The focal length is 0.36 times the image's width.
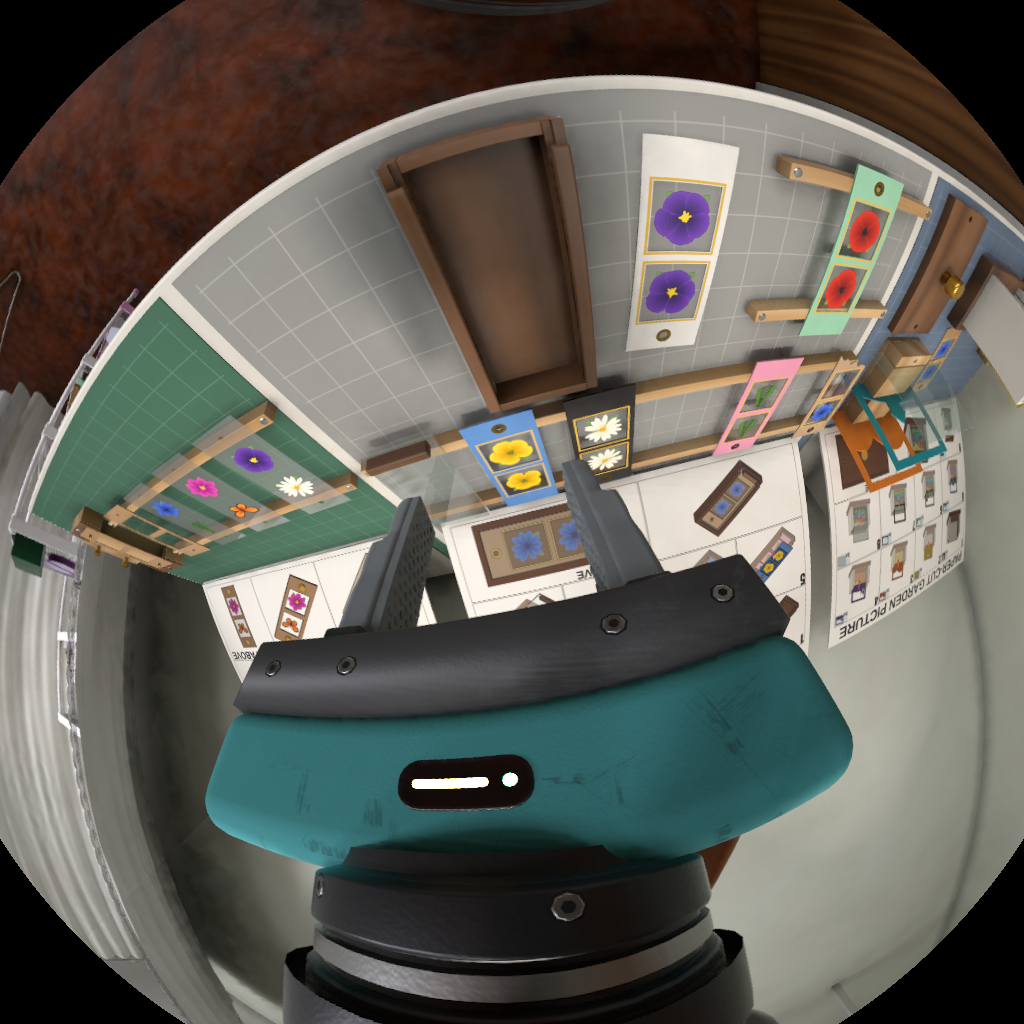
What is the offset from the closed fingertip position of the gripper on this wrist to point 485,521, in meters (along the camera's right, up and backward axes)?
(-0.020, -0.015, -0.227)

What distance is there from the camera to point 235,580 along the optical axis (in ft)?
1.430

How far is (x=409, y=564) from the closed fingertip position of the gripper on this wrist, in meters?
0.049

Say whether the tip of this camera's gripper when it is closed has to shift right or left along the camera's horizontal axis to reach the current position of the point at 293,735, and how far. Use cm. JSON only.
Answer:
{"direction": "left", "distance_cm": 3.1}

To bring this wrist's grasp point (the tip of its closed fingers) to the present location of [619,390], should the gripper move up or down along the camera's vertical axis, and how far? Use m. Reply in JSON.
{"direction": "up", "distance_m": 0.074}

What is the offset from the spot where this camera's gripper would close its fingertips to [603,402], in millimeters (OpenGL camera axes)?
(68, 68, -80)

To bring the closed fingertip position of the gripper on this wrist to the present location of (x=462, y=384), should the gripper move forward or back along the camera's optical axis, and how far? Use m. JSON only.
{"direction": "forward", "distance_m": 0.063}

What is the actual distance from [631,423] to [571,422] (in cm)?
4.9

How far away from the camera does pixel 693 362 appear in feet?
0.726

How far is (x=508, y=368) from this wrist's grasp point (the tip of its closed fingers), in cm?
9.4

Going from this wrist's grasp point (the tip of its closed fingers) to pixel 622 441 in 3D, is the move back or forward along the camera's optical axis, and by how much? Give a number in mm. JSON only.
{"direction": "forward", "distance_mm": 128}

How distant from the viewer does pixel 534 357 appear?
0.198m

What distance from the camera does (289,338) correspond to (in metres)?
0.153

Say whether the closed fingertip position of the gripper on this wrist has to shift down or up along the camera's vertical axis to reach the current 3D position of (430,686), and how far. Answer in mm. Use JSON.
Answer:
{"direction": "down", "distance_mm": 34}

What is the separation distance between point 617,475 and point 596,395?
0.125m

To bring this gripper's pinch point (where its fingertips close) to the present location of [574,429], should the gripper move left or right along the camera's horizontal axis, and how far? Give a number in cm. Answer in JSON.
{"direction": "right", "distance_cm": 5.2}

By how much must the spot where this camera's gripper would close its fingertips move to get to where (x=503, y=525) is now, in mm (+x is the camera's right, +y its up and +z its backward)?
(-2, -19, -226)

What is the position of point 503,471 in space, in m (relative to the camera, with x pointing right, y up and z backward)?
(-0.007, 0.033, -0.295)

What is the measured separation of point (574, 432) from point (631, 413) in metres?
0.044

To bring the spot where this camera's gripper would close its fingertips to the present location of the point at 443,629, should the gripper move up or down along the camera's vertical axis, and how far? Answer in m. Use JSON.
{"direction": "down", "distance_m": 0.027}
